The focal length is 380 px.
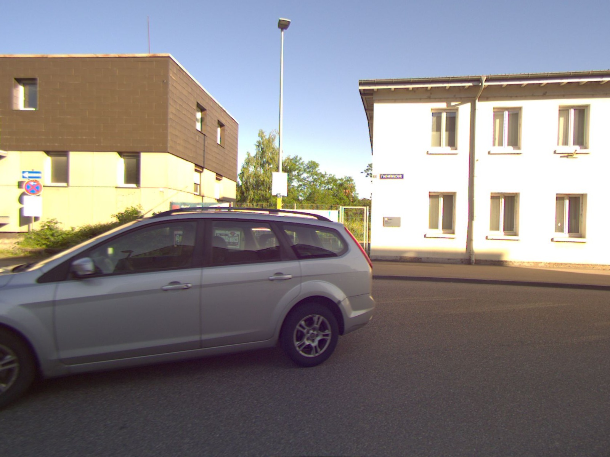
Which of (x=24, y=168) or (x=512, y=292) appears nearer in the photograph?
(x=512, y=292)

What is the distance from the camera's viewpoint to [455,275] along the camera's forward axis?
9899 millimetres

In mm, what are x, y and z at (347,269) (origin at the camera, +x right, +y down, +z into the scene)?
(444, 414, 3911)

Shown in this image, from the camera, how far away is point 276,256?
3.83 m

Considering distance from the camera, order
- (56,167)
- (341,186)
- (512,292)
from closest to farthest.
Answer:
(512,292)
(56,167)
(341,186)

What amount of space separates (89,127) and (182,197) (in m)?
4.31

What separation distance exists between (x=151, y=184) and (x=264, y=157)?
119ft

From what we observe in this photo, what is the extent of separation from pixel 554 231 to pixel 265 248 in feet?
44.4

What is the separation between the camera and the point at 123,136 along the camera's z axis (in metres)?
15.1

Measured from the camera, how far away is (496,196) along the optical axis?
13.7m

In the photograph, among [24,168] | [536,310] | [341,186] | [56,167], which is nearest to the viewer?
[536,310]

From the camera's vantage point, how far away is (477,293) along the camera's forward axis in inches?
312

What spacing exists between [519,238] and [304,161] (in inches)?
1441

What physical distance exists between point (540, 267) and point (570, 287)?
3.41 metres

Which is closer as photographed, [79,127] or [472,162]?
[472,162]

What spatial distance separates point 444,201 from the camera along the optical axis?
46.8 ft

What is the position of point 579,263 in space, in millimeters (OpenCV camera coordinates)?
(9738, 1184, 12852)

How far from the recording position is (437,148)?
545 inches

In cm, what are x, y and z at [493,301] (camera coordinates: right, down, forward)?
(369, 136, 715)

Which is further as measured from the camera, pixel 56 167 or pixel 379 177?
pixel 56 167

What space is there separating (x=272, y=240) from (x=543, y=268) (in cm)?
1138

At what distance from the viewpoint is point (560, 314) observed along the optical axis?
6198mm

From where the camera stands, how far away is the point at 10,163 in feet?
51.2
